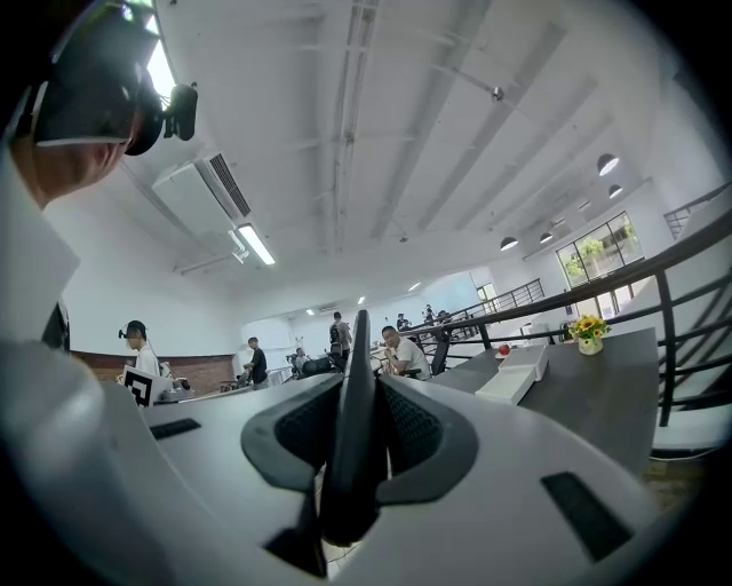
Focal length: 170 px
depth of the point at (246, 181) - 2.01 m.
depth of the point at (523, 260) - 5.95 m.
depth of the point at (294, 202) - 2.77 m.
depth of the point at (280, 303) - 4.30 m.
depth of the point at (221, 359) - 3.10 m.
